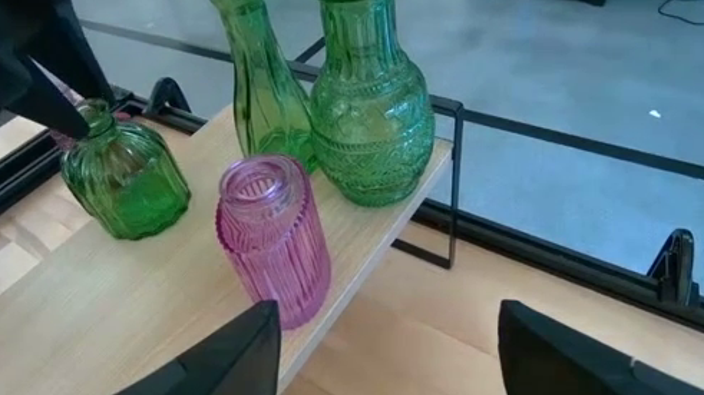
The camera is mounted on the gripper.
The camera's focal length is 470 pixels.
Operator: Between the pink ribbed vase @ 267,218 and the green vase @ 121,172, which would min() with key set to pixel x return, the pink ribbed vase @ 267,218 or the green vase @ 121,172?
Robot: the green vase
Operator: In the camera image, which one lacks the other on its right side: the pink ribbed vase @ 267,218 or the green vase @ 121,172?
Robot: the pink ribbed vase
